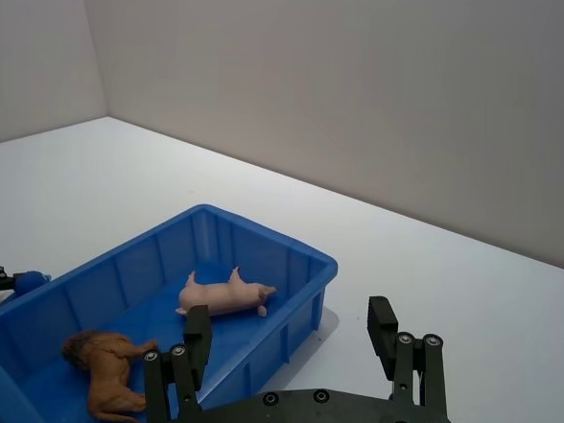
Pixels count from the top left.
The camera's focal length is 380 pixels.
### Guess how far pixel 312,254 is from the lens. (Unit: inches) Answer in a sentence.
The picture puts pixel 312,254 at a depth of 13.6 inches.

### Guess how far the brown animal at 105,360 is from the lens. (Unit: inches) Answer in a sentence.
The picture puts the brown animal at 105,360 at a depth of 11.4 inches.

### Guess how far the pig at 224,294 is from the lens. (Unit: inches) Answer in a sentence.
The picture puts the pig at 224,294 at a depth of 14.2 inches.

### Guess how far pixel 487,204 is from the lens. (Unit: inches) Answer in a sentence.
The picture puts pixel 487,204 at a depth of 18.5 inches.

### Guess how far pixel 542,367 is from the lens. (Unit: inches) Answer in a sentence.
The picture puts pixel 542,367 at a depth of 12.8 inches.

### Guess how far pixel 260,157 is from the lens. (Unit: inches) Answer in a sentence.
The picture puts pixel 260,157 at a depth of 26.4 inches.

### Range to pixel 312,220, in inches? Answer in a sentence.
Along the camera's viewing axis, pixel 312,220 is 20.8 inches out.

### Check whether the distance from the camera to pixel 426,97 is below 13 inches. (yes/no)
No.

